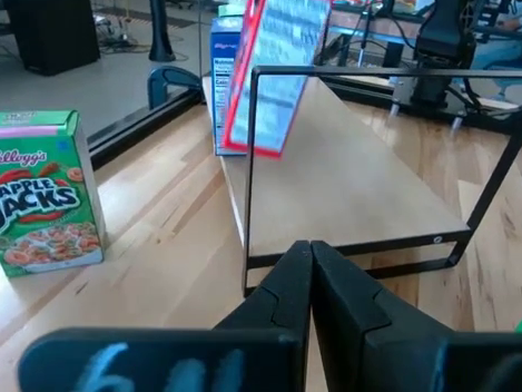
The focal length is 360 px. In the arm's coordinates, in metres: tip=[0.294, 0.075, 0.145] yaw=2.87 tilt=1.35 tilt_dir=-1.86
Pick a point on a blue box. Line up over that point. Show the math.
Blue box: pixel (225, 25)
Spot straight below the gripper: below the image
Error right in the image: about -0.064 m
Error up in the image: about 0.275 m
Image right, in the arm's axes = (cos(yaw), sin(yaw)) = (cos(2.87), sin(2.87)) = (-0.963, 0.268)
Image up, in the arm's axes = (-sin(yaw), cos(yaw)) = (-0.268, -0.963)
Move = error right * image right + error up * image up = -0.064 * (-0.963, 0.268) + 0.275 * (-0.268, -0.963) = (-0.012, -0.282) m
Goal = tip + move = (0.294, 0.075) + (-0.012, -0.282) = (0.282, -0.207) m
Length of the move = sqrt((-0.012)^2 + (-0.282)^2) = 0.282 m
Lined up before the move (within 0.02 m)? 0.282 >= 0.02, so no
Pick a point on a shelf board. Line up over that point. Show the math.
Shelf board: pixel (341, 194)
Spot straight below the gripper: below the image
Error right in the image: about 0.054 m
Error up in the image: about 0.206 m
Image right, in the arm's axes = (cos(yaw), sin(yaw)) = (cos(2.87), sin(2.87)) = (-0.963, 0.268)
Image up, in the arm's axes = (-sin(yaw), cos(yaw)) = (-0.268, -0.963)
Move = error right * image right + error up * image up = 0.054 * (-0.963, 0.268) + 0.206 * (-0.268, -0.963) = (-0.107, -0.184) m
Goal = tip + move = (0.294, 0.075) + (-0.107, -0.184) = (0.187, -0.109) m
Length of the move = sqrt((-0.107)^2 + (-0.184)^2) = 0.213 m
Lined up before the move (within 0.02 m)? 0.213 >= 0.02, so no
